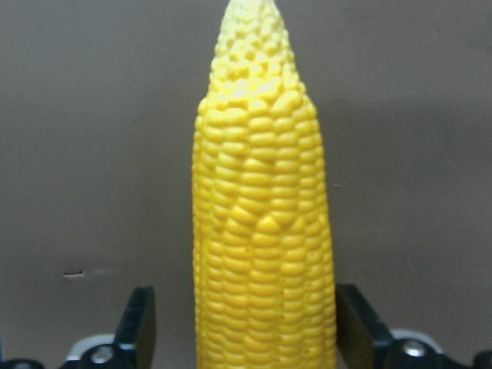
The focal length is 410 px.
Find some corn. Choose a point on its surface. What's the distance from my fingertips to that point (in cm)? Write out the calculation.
Where the fingertips would meet: pixel (241, 304), depth: about 16.0 cm
Corn: pixel (264, 277), depth: about 11.4 cm
Ahead = object depth - fingertip depth = 11.4 - 16.0 = -4.6 cm
Right of the fingertips: about 0.3 cm
Down from the fingertips: about -2.4 cm
Total distance = sqrt(ahead^2 + right^2 + down^2) = sqrt((-4.6)^2 + 0.3^2 + (-2.4)^2) = 5.2 cm
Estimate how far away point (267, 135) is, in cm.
11.0
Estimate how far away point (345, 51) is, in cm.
14.5
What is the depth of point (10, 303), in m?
0.190
